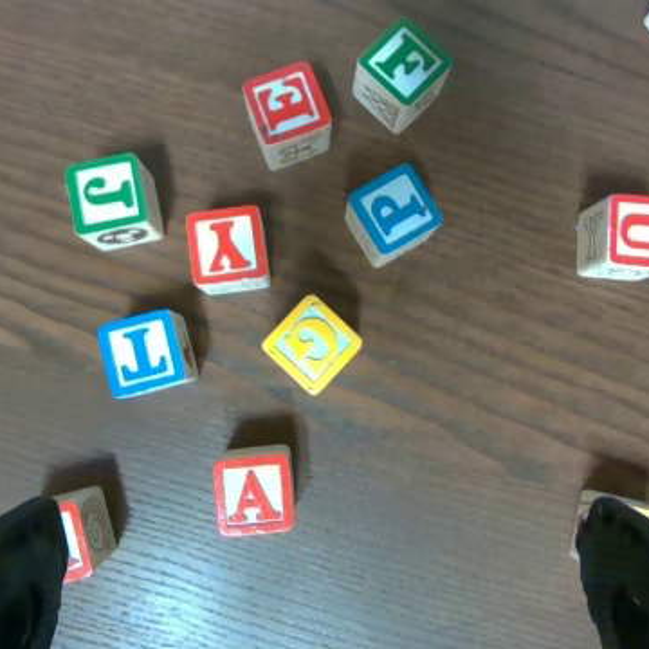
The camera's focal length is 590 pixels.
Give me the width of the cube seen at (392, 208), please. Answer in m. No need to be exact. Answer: 0.03 m.
